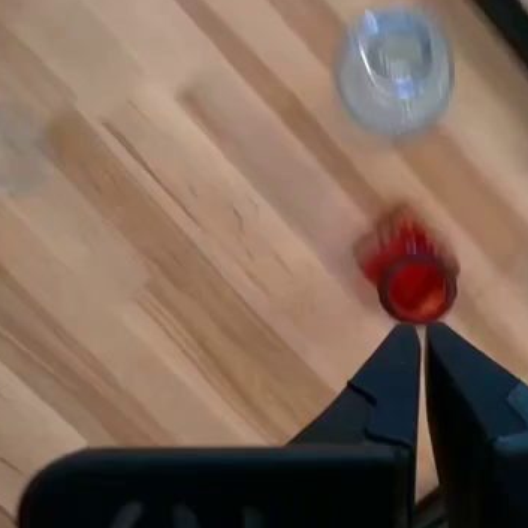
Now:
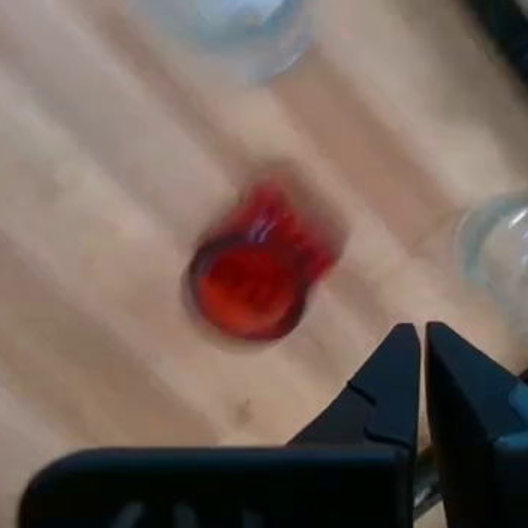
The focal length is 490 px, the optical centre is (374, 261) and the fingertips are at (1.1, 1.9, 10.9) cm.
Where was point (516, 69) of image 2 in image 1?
out of view
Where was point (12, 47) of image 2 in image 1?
[221, 126]
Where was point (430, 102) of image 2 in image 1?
[516, 158]
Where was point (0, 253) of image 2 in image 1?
[203, 271]
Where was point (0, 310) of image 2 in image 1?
[203, 315]
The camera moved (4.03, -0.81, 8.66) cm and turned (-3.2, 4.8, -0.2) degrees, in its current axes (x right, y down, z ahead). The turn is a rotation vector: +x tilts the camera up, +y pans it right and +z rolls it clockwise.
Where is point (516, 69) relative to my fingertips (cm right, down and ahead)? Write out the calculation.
In image 1: out of view, so can't triangulate
Depth by eye ≈ 24.2 cm
Right of the camera = (x − centre x) × depth / focal length = (516 − 374) × 24.2 / 490 = 7.0 cm
Down from the camera = (y − centre y) × depth / focal length = (69 − 261) × 24.2 / 490 = -9.5 cm
Offset = (right, down, depth) − fingertips = (7.0, -9.5, 24.2) − (1.1, 1.9, 10.9) = (5.9, -11.4, 13.3) cm
Would closing now pinch that exact spot? no
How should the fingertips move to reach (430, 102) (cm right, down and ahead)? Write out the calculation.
In image 1: (516, 158)
Lens distortion: small
Corrected for the turn = (516, 158) rotated by (3.2, -4.8, 0.2) degrees = (474, 132)
Parallax in x = 474 − 430 = 44 px
Pixels from centre = 474 − 374 = 100 px
Depth = (focal length × move right − pixels from centre × move ahead) / parallax = (490 × 4.03 − 100 × 8.66) / 44 = (1974.7 − 866) / 44 = 1108.7 / 44 = 25.2 cm
Right of the camera = (x − centre x) × depth / focal length = (430 − 374) × 25.2 / 490 = 2.9 cm
Down from the camera = (y − centre y) × depth / focal length = (102 − 261) × 25.2 / 490 = -8.2 cm
Offset = (right, down, depth) − fingertips = (2.9, -8.2, 25.2) − (1.1, 1.9, 10.9) = (1.8, -10.1, 14.3) cm
Would closing now pinch that exact spot? no
